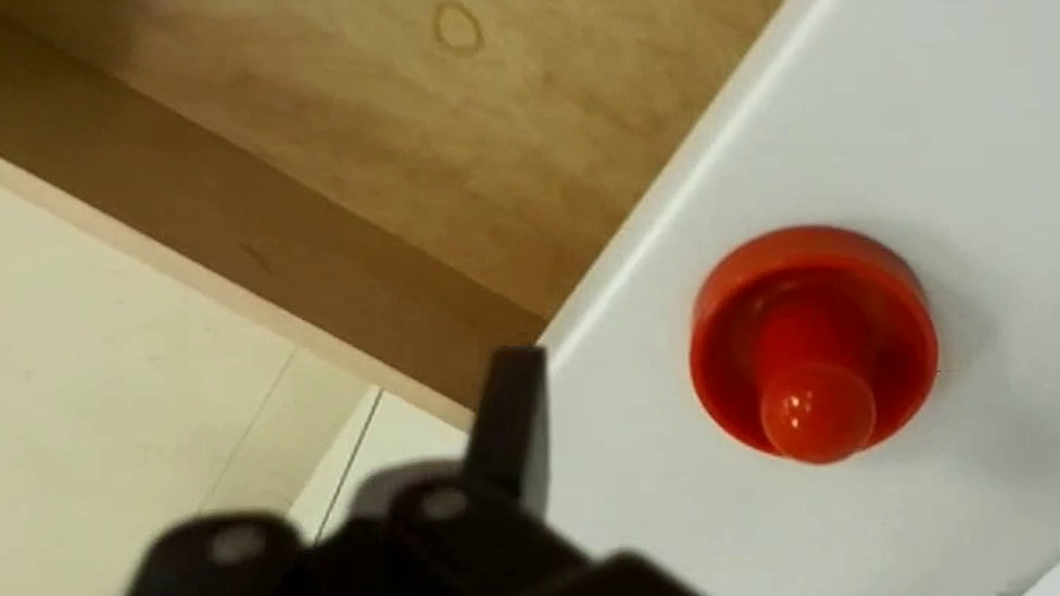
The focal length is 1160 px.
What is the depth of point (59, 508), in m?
1.569
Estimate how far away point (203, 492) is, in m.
1.527
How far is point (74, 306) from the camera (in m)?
1.365
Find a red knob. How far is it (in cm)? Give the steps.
Location: (815, 338)
Endpoints: (692, 345), (936, 345)
Size in the image = 936 - 692 = 244 px
Physical size ~ 7.3 cm
Distance from the camera = focal length * physical size / size in the image = 1160 * 7.3 / 244 = 34.7 cm
